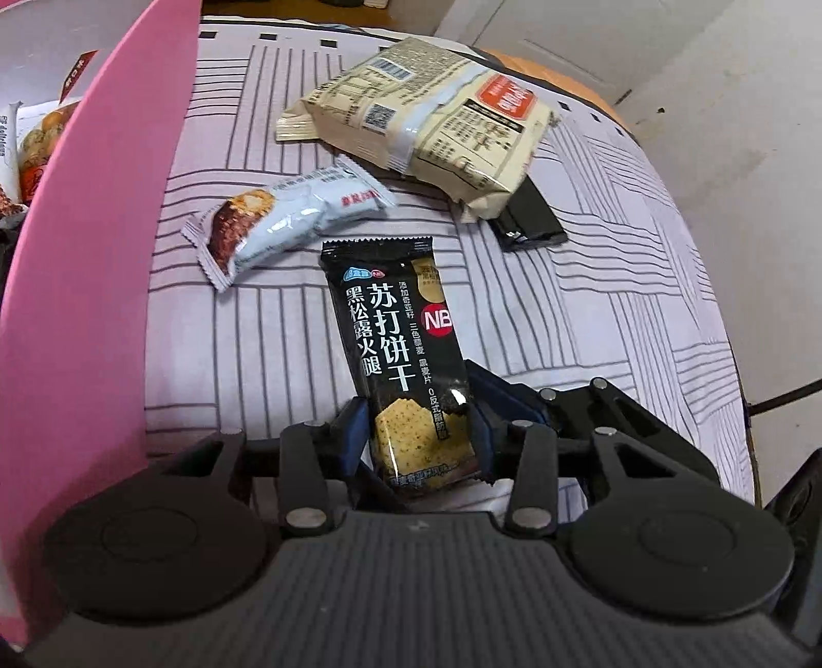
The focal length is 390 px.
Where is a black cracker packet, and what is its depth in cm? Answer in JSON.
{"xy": [400, 346], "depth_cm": 16.3}
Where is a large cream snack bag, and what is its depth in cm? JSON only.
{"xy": [417, 110], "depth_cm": 18.7}
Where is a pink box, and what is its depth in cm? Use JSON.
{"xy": [115, 149], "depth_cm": 8.0}
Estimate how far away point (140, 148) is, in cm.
10.5
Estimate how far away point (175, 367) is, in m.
0.137
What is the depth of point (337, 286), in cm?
17.2
